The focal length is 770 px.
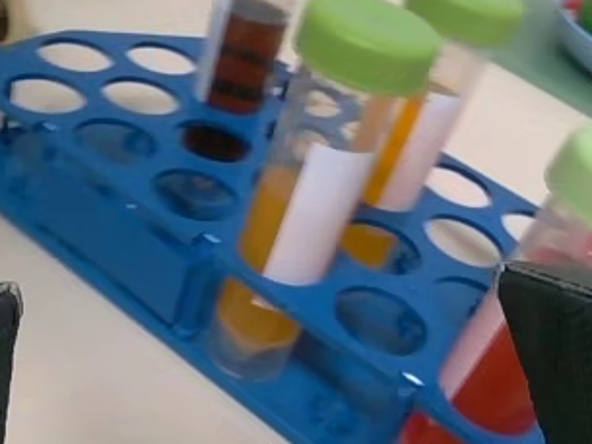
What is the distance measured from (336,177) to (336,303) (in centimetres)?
4.3

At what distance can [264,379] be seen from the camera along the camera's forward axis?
24.3 centimetres

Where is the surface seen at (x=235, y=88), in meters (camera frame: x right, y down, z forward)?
(-0.022, -0.049, 0.285)

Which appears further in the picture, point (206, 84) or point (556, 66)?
point (556, 66)

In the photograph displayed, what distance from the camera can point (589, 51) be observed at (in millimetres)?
556

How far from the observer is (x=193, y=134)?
10.86 inches

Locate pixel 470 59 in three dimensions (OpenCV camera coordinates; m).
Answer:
(0.052, -0.048, 0.242)

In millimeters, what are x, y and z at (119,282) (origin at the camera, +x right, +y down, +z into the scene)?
(-60, 20, 258)

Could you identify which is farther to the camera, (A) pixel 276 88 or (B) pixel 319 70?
(A) pixel 276 88

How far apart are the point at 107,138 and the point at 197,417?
10.3cm

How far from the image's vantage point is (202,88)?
288mm

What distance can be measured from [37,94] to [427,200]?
0.515 feet

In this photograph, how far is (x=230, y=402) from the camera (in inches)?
9.42

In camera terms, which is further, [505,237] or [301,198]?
[505,237]

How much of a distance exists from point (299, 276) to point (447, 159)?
12.4cm

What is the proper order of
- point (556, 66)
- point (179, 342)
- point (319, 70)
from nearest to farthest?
1. point (319, 70)
2. point (179, 342)
3. point (556, 66)

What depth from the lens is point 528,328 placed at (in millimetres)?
100

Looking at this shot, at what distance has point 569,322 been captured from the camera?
3.46 inches

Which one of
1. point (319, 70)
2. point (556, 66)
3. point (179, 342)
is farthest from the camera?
point (556, 66)

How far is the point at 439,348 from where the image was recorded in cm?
22.0

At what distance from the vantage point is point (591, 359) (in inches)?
3.28

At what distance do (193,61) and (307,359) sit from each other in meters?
0.141

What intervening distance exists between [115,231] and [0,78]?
0.070m
